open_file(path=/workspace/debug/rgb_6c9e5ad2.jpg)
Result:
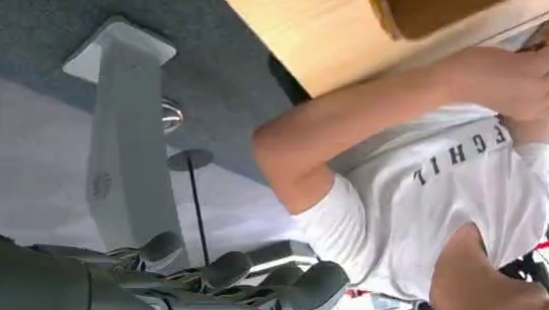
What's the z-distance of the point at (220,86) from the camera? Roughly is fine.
It's 191 cm away.
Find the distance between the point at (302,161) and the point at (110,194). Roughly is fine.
85 cm
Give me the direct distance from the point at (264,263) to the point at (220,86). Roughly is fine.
They're about 357 cm apart.
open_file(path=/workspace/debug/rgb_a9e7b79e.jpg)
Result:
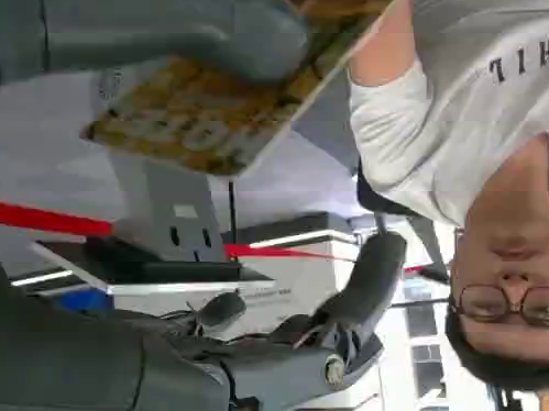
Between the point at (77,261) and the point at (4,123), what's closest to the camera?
Looks like the point at (77,261).
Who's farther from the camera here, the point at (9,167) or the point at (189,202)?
It would be the point at (9,167).
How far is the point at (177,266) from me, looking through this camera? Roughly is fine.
It's about 105 cm away.
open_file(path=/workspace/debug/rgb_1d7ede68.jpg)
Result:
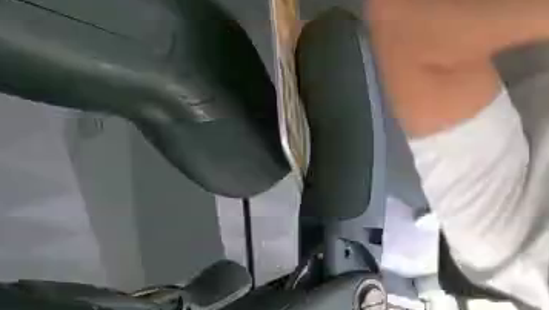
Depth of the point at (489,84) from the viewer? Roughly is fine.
58 cm from the camera.
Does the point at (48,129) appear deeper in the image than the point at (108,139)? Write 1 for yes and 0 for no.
1
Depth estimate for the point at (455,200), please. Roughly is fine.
65 cm.
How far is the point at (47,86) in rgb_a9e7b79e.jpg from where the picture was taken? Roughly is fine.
Around 218 cm.
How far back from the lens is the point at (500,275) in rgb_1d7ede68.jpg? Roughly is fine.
Looks like 69 cm.
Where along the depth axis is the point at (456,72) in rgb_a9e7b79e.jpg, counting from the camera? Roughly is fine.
Close to 67 cm.
